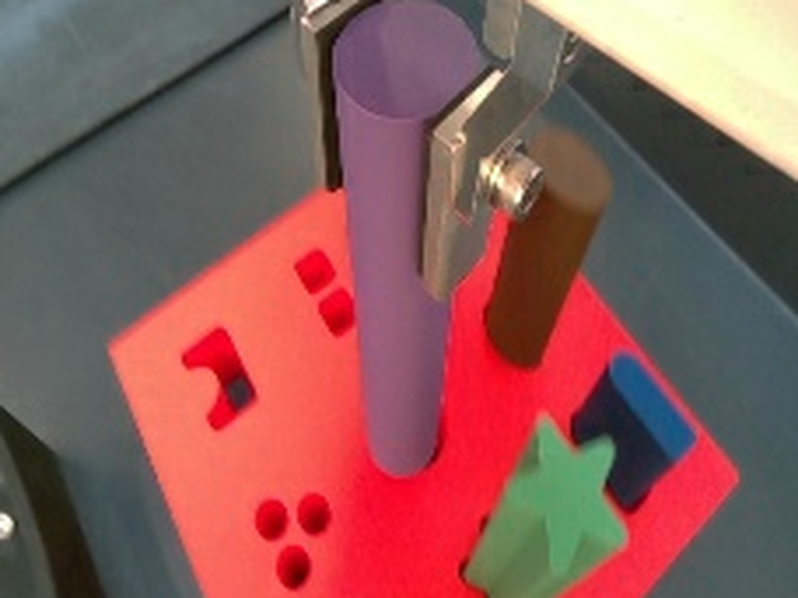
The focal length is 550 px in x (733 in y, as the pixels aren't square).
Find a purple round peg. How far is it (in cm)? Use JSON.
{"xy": [397, 64], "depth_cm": 11.8}
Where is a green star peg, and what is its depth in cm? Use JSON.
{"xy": [554, 522], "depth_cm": 15.5}
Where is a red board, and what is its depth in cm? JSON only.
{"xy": [386, 554], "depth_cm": 24.9}
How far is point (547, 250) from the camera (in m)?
0.22
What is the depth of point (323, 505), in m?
0.27
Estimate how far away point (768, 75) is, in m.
0.05
